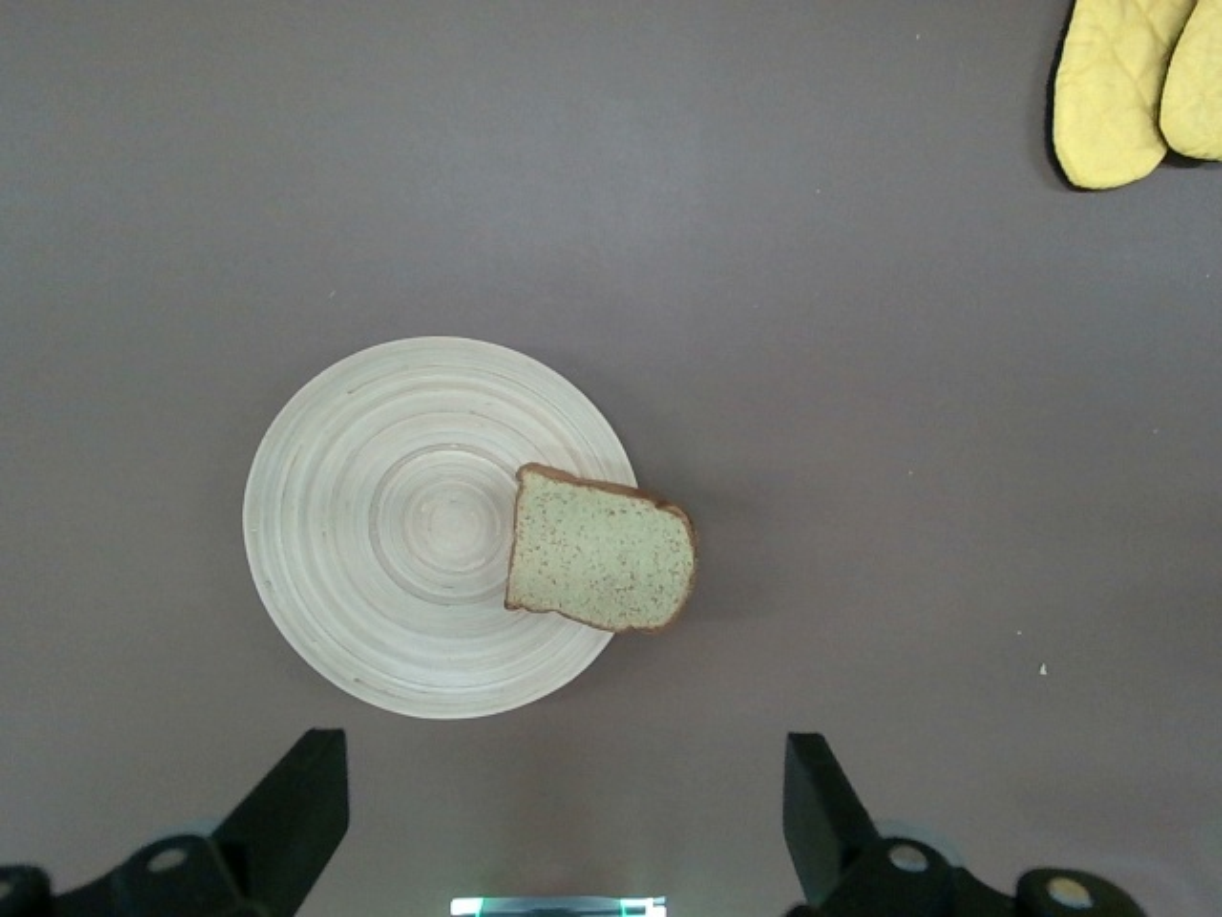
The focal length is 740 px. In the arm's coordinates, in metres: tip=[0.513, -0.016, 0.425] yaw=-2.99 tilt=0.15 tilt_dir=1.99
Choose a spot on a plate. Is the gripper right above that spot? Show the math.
Plate: at (379, 486)
Where the gripper would land: (580, 426)
Offset right in the image ≈ -0.159 m
Offset up in the image ≈ -0.047 m
Image right, in the arm's axes = (cos(yaw), sin(yaw)) = (cos(-2.99), sin(-2.99)) = (-0.989, -0.151)
Image up, in the arm's axes = (-sin(yaw), cos(yaw)) = (0.151, -0.989)
Move = offset right × image right + offset up × image up = -0.159 × (-0.989, -0.151) + (-0.047) × (0.151, -0.989) = (0.150, 0.070) m
Target = tip + move = (0.513, -0.016) + (0.150, 0.070) = (0.663, 0.054) m
Length of the move = √(0.150² + 0.070²) = 0.166 m
Lined up (within 0.02 m)? 0.166 ≥ 0.02, so no
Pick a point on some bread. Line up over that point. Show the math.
Bread: at (604, 553)
Where the gripper would land: (580, 426)
Offset right in the image ≈ 0.014 m
Offset up in the image ≈ -0.092 m
Image right, in the arm's axes = (cos(yaw), sin(yaw)) = (cos(-2.99), sin(-2.99)) = (-0.989, -0.151)
Image up, in the arm's axes = (-sin(yaw), cos(yaw)) = (0.151, -0.989)
Move = offset right × image right + offset up × image up = 0.014 × (-0.989, -0.151) + (-0.092) × (0.151, -0.989) = (-0.028, 0.089) m
Target = tip + move = (0.513, -0.016) + (-0.028, 0.089) = (0.485, 0.073) m
Length of the move = √((-0.028)² + 0.089²) = 0.093 m
Lined up before the move (within 0.02 m)? 0.093 ≥ 0.02, so no
